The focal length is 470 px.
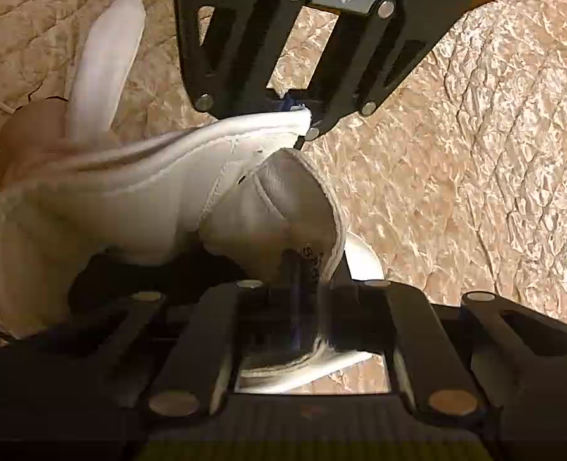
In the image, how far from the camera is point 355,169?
0.49 m

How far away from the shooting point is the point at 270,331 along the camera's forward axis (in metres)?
0.10

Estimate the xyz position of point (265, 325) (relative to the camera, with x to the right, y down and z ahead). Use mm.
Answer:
(-4, 20, 97)

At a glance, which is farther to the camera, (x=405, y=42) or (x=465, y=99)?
(x=465, y=99)

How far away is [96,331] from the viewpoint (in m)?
0.08

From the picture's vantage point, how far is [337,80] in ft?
0.47

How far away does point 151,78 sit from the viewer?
0.41 m

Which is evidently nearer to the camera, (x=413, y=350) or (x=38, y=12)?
(x=413, y=350)

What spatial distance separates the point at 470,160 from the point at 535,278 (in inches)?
7.15

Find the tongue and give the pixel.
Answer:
(286, 204)

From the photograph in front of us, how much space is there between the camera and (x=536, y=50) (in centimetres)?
57.8

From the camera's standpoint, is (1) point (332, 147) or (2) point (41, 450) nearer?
(2) point (41, 450)

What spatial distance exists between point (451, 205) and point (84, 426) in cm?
54.0

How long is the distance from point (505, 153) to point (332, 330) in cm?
58.3

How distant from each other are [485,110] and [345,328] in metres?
0.60

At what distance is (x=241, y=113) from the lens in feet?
0.43

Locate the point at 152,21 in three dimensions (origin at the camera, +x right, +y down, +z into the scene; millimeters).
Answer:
(-135, -206, 432)

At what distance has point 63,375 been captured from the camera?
0.06m
